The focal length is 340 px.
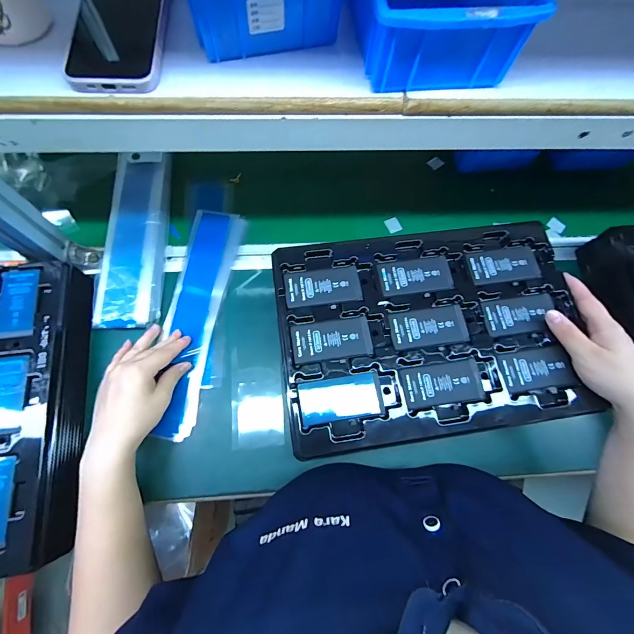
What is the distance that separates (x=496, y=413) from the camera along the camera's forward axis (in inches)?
13.52

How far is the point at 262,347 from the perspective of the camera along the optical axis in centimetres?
46.7

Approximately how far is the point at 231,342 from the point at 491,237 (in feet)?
1.163

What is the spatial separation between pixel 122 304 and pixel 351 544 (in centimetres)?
38.1

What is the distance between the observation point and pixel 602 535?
0.269 m

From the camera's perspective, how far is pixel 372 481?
1.007 ft

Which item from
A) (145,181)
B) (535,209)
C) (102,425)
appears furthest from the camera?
(535,209)

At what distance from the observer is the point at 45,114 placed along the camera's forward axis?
29.4 cm

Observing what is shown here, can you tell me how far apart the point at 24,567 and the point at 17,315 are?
0.264m

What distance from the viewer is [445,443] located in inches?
17.20

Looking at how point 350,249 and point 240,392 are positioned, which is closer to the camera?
point 350,249

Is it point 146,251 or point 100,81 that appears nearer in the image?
point 100,81

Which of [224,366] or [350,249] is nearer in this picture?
[350,249]

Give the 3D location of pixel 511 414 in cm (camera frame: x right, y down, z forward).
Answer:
(19.6, 9.9, 34.3)

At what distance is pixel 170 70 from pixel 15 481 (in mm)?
431

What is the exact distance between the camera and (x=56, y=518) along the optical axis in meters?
0.363

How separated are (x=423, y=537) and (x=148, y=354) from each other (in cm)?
33.4

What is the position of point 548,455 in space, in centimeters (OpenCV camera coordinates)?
(30.1, 17.9, 44.0)

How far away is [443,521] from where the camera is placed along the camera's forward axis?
0.249 metres

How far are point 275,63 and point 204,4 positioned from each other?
0.076 meters

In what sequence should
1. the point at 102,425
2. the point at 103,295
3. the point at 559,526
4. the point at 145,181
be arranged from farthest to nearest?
the point at 145,181, the point at 103,295, the point at 102,425, the point at 559,526

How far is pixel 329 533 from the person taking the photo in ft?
0.816

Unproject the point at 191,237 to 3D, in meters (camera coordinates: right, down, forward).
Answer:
(-0.187, -0.118, 0.504)
